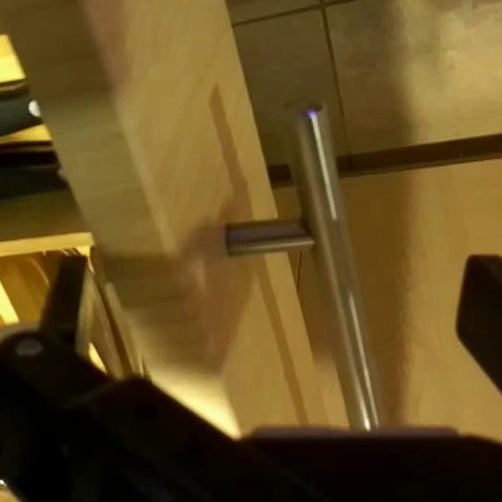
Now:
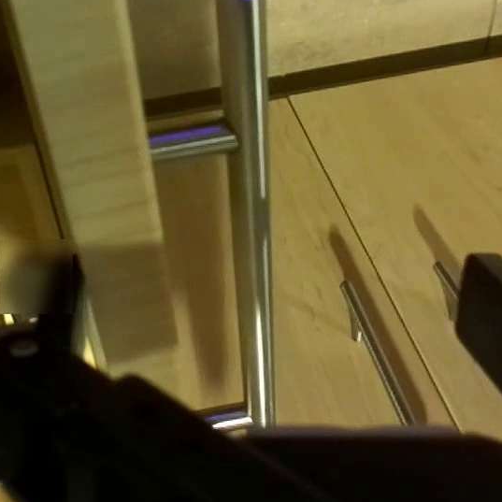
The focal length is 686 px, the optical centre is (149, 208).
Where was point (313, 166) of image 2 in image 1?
out of view
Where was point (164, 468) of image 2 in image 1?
on the gripper
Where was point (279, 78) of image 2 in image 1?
out of view
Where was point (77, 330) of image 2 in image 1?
on the gripper
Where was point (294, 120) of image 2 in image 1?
out of view
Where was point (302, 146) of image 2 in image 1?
out of view
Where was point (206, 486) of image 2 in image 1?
on the gripper
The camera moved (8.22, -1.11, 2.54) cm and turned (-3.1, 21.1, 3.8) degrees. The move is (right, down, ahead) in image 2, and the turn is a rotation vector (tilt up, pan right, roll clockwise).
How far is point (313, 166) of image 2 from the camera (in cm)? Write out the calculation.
Match in image 1: out of view, so can't triangulate
Estimated depth: about 79.1 cm
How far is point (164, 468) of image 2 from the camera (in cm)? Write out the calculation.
Match in image 1: it moves with the camera, so can't triangulate
Estimated depth: about 8.2 cm
